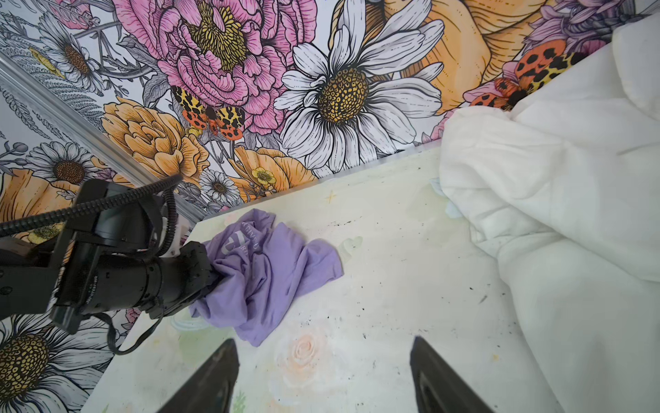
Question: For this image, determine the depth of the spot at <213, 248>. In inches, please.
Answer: 17 inches

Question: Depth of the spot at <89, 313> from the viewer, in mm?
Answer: 212 millimeters

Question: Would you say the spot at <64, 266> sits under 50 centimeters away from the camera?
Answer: yes

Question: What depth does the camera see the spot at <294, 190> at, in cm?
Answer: 60 centimeters

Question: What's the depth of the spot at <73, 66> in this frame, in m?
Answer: 0.48 meters

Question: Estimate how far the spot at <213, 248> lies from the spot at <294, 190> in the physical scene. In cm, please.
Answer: 25 centimeters

